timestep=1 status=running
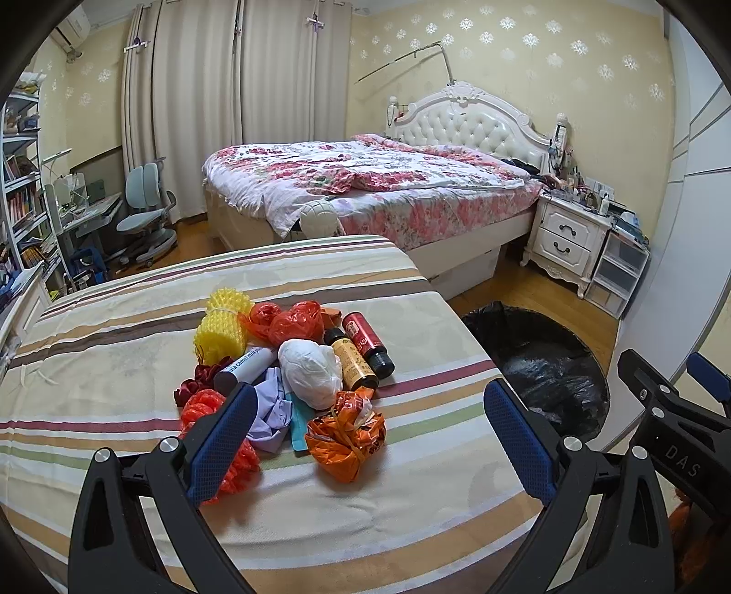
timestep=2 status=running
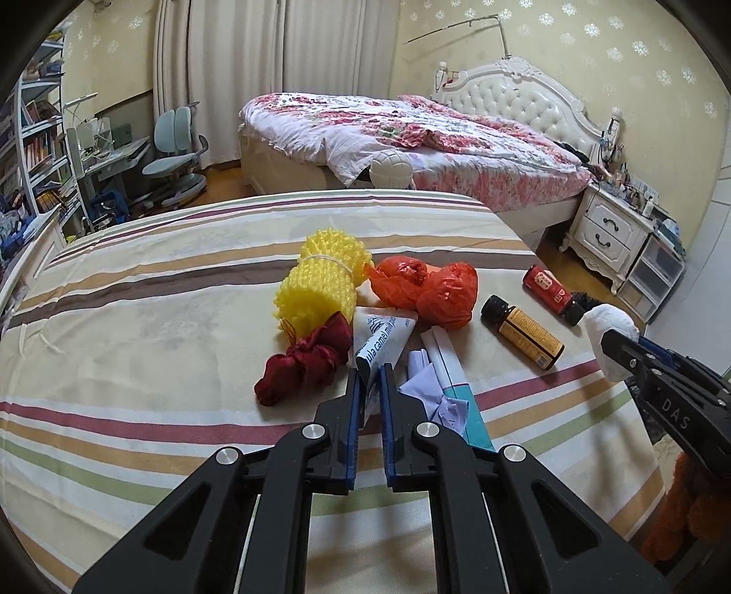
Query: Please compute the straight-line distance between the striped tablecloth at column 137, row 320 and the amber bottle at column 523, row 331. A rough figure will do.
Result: About 12 inches, straight-line.
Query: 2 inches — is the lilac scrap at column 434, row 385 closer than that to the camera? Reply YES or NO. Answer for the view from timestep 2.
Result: NO
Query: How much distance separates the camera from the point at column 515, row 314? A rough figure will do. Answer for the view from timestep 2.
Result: Approximately 7 inches.
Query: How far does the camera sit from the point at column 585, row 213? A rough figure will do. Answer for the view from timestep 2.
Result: That's 53 inches.
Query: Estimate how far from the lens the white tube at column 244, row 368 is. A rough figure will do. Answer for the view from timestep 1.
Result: About 8 inches.
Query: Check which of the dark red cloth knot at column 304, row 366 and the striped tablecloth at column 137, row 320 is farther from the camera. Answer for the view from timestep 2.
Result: That's the striped tablecloth.
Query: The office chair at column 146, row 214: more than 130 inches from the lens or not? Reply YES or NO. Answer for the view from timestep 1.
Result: NO
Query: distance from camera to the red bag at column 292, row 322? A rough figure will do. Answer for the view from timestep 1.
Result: That's 9 inches.
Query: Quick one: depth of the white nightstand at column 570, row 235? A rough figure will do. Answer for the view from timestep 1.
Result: It's about 56 inches away.
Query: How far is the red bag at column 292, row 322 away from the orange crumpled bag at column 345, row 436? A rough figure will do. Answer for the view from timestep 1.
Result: It's about 4 inches.
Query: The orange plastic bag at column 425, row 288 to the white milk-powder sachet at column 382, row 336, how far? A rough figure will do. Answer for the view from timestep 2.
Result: Best guess: 2 inches.
